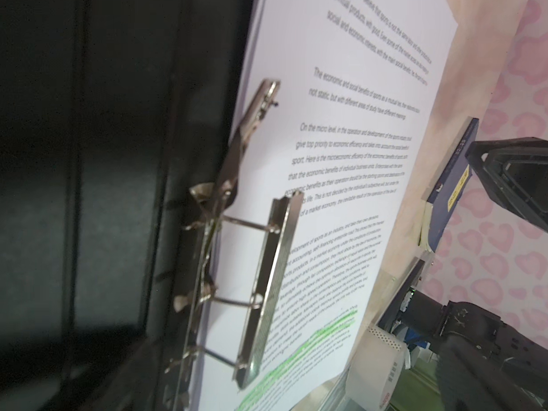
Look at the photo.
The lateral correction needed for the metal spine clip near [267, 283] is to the left.
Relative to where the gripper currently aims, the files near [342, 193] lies 28 mm right and 6 mm up.
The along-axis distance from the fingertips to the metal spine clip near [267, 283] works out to 35 mm.
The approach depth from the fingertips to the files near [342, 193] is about 89 mm.
